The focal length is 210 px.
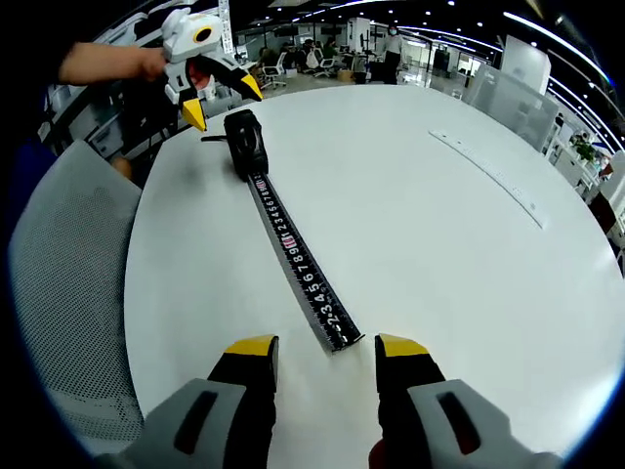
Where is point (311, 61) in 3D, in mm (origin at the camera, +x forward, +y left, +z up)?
(3882, 235, 4597)

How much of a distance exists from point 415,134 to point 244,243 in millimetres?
370

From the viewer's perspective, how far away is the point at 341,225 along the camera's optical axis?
21.1 centimetres

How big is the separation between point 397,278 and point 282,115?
0.43 metres

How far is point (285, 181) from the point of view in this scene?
0.26 meters

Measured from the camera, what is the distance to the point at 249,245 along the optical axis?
200 mm

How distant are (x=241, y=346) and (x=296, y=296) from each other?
8.1cm

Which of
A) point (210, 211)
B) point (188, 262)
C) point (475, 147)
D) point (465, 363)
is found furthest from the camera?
point (475, 147)

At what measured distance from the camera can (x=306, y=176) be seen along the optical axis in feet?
0.86

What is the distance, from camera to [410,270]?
0.581 ft

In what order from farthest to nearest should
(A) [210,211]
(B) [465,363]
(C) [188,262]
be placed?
(A) [210,211]
(C) [188,262]
(B) [465,363]

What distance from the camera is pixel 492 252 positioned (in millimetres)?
181

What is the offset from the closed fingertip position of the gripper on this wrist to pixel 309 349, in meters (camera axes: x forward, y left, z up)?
(0.017, 0.012, -0.021)

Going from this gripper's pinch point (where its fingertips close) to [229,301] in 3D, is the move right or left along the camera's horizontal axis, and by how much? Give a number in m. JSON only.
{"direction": "left", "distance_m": 0.084}

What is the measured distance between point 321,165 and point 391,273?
176 millimetres

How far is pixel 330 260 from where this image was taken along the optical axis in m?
0.19

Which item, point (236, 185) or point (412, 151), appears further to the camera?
point (412, 151)

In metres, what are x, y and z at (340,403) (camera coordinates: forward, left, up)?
(0.116, -0.015, -0.118)

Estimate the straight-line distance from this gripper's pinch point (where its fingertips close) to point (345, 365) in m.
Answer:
0.04

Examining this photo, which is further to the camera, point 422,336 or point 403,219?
point 403,219

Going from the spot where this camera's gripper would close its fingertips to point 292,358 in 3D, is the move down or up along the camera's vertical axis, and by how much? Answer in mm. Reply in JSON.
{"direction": "down", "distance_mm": 28}

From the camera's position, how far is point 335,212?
22.1 cm

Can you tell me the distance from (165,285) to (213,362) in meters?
0.10

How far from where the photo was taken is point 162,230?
22.1 cm

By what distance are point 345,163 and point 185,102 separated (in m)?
0.24

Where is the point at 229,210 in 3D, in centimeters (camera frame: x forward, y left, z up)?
(23.2, 10.8, 3.5)

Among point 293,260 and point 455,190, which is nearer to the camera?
point 293,260
